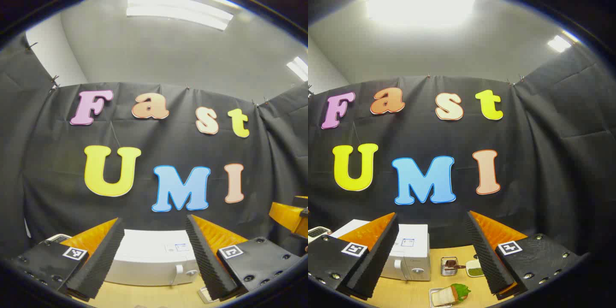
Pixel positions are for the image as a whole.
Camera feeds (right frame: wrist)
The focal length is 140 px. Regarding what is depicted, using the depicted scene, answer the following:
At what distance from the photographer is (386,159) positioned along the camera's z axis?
2.201ft

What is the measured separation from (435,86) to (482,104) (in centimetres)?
36.7

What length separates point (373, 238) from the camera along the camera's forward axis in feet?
0.23

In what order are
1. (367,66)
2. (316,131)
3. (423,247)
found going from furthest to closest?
(367,66), (316,131), (423,247)

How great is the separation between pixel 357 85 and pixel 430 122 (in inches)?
27.02

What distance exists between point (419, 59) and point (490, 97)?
142.5 centimetres

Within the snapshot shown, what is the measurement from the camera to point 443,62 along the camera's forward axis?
1597mm

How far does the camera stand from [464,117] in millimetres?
865

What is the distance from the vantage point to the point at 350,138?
615 mm

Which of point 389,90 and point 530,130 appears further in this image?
point 530,130

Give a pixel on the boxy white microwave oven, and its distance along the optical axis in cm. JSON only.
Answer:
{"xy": [409, 254], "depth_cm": 30.7}

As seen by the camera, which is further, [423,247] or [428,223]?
[428,223]

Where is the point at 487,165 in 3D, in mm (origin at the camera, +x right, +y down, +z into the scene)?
(159, 81, 837)

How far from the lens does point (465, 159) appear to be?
0.81 metres

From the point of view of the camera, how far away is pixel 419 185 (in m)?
0.70

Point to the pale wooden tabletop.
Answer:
(422, 295)

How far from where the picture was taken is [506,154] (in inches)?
35.12

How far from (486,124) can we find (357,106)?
34.73 inches

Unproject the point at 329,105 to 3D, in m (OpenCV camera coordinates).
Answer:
(-0.926, -0.424, 0.575)
